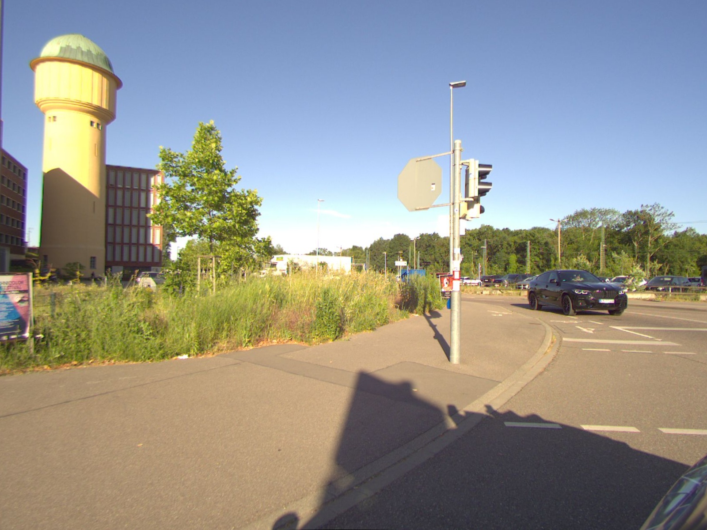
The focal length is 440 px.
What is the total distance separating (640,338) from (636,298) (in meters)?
20.7

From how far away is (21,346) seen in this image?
5.82 m

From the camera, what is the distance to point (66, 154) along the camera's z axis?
65492 millimetres

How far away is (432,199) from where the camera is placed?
7.36 m

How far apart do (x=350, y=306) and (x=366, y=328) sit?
0.78m

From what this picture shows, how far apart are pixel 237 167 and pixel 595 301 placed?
1341 cm

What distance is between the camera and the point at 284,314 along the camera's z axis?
815 centimetres

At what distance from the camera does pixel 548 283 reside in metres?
18.2

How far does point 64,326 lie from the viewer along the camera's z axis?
21.2 feet

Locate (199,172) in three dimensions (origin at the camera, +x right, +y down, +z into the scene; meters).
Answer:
(-5.34, -3.08, 15.08)

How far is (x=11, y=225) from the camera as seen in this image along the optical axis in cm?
7593

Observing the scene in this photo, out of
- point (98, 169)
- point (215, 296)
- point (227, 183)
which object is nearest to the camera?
point (215, 296)

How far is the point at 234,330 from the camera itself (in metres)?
7.80

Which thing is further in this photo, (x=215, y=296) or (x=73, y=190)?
(x=73, y=190)

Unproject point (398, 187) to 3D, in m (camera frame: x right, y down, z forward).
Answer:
(0.78, -1.32, 7.72)

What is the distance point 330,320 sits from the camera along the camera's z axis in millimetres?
8245

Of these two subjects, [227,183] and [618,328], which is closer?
[618,328]

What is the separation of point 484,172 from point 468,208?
23.2 inches

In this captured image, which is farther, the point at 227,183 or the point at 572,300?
the point at 572,300

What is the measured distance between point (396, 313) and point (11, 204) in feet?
294

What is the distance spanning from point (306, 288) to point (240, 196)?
528cm

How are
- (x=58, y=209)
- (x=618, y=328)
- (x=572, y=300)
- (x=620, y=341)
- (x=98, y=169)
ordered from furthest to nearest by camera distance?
(x=98, y=169), (x=58, y=209), (x=572, y=300), (x=618, y=328), (x=620, y=341)

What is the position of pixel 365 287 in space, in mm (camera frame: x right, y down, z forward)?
(312, 587, 11767)
